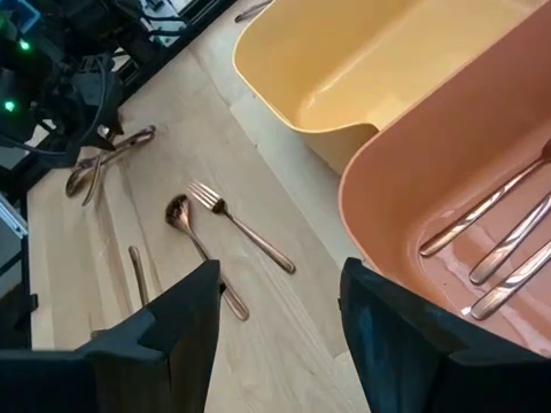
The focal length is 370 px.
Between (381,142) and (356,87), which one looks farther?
(356,87)

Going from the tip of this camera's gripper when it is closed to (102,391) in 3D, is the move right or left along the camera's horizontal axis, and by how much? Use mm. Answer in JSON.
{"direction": "left", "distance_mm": 19}

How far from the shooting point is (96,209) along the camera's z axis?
22.13 inches

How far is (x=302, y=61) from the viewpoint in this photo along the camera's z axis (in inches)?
16.49

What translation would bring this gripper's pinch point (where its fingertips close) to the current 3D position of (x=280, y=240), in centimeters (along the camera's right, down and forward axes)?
(0.3, 1.6, 28.1)

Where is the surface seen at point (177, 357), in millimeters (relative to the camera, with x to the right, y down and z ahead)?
(-16, 25, 59)

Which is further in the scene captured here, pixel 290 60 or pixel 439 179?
pixel 290 60

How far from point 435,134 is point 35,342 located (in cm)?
56.7

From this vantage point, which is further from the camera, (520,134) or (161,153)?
(161,153)

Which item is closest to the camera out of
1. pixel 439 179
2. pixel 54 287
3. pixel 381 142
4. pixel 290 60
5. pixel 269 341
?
pixel 381 142

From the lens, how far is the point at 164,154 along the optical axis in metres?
0.543

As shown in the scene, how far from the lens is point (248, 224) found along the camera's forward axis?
418 millimetres

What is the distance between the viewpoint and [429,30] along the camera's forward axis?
41.5cm

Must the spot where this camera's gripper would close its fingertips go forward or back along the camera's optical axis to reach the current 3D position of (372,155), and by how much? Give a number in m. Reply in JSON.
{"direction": "forward", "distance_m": 0.143}

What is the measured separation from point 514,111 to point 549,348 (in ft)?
0.551

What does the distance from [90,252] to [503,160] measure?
51.7 cm

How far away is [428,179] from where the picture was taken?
29.7 centimetres

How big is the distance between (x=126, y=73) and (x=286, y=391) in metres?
0.590

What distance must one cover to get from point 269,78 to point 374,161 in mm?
193

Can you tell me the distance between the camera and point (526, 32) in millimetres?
241

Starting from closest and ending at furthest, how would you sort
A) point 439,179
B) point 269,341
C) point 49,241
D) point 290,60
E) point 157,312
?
1. point 157,312
2. point 439,179
3. point 269,341
4. point 290,60
5. point 49,241

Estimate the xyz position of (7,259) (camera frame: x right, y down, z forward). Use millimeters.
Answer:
(-1791, 357, 2318)

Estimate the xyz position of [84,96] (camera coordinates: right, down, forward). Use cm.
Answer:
(-23.7, -13.6, 44.0)

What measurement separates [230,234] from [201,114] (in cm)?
21.5

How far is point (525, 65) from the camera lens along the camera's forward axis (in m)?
0.261

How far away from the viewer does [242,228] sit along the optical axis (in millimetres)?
416

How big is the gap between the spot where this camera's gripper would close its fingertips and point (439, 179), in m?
0.234
